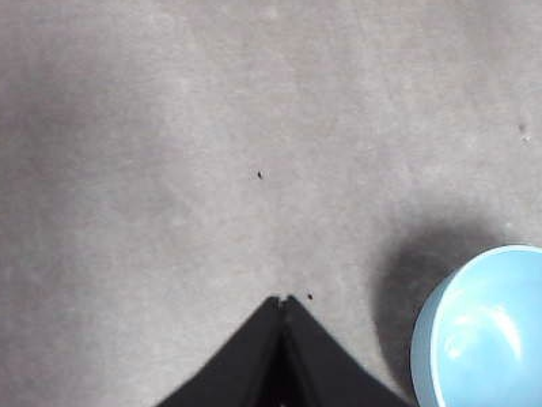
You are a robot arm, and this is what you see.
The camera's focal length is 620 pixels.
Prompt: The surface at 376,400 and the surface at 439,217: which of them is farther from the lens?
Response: the surface at 439,217

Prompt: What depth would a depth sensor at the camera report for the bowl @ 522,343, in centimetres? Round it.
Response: about 37cm

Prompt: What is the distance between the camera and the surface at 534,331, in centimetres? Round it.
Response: about 36cm

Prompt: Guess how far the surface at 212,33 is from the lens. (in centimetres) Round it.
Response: about 36cm

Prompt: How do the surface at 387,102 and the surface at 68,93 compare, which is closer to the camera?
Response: the surface at 68,93

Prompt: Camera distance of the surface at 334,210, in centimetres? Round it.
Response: about 36cm

